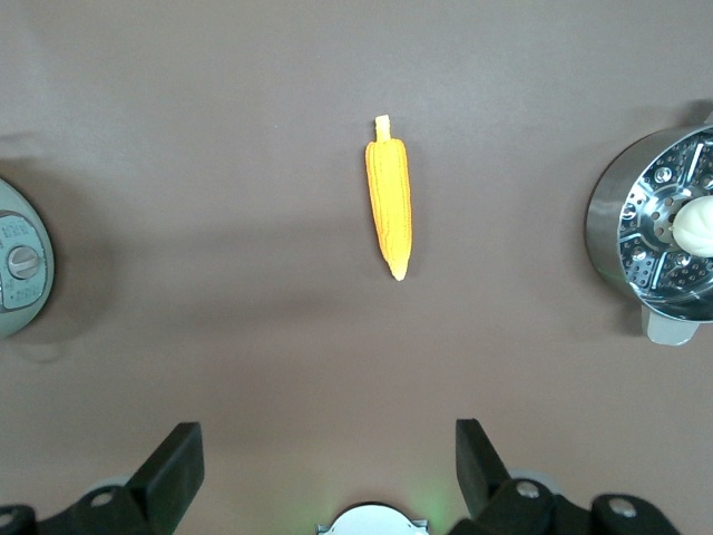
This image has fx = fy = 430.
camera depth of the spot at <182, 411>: 66.2 cm
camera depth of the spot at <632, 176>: 50.8 cm
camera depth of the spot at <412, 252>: 59.3 cm
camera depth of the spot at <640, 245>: 58.4 cm
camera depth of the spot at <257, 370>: 64.1 cm
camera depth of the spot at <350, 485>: 69.1 cm
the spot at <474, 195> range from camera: 57.1 cm
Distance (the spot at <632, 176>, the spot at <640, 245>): 12.4 cm
